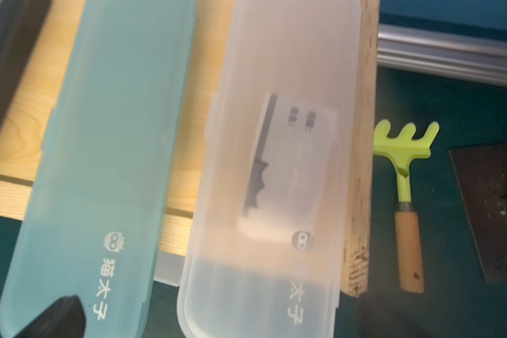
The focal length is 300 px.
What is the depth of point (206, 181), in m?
0.16
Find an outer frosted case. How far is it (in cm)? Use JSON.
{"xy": [259, 290], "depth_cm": 14.4}
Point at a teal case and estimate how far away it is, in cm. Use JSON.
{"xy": [87, 246], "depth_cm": 15.8}
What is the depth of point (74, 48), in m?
0.19
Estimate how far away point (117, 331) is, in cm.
14.4
